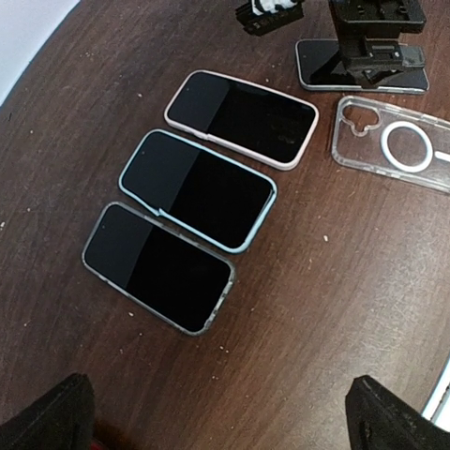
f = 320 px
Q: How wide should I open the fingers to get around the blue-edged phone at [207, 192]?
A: 7.7 centimeters
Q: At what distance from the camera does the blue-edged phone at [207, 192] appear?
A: 28.9 centimeters
